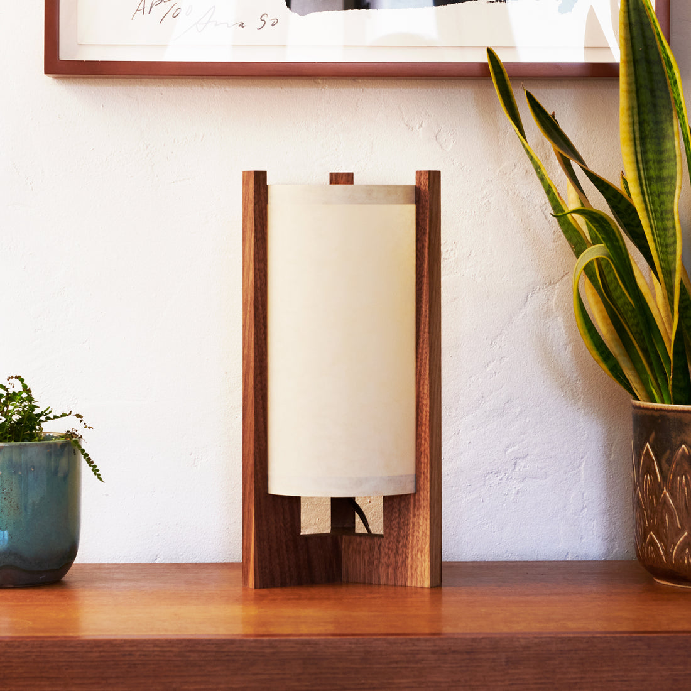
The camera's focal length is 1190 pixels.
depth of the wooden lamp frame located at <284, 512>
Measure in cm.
110.0 centimeters

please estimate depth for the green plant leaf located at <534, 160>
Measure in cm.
113.5 centimeters

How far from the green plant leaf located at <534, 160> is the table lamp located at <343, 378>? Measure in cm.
28.3 centimeters

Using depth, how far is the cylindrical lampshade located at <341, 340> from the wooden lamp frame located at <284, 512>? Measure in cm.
17.1 centimeters

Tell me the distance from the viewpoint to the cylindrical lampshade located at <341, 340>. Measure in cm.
106.9 centimeters

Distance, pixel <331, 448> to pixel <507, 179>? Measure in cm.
35.4 centimeters

